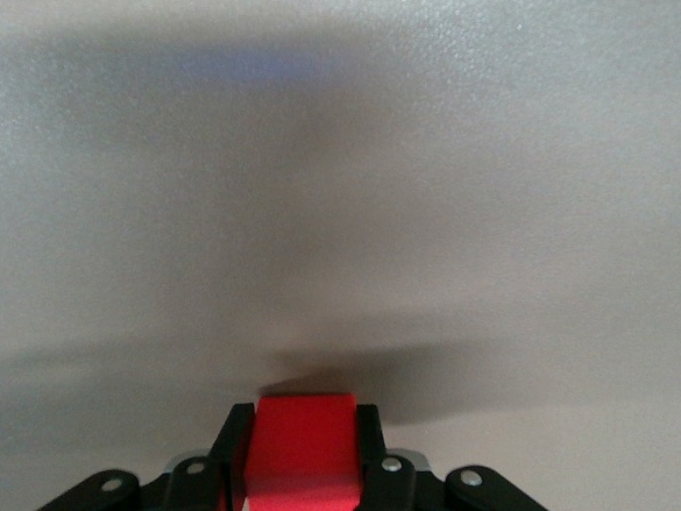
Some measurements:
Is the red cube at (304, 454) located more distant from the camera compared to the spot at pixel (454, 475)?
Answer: yes
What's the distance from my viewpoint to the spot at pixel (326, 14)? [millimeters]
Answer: 115 mm
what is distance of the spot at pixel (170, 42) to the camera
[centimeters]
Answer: 11.7 cm
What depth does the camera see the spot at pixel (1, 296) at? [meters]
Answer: 0.145 m
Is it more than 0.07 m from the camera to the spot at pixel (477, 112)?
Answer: yes
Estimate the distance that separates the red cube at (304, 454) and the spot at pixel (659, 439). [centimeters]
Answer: 13.8 cm
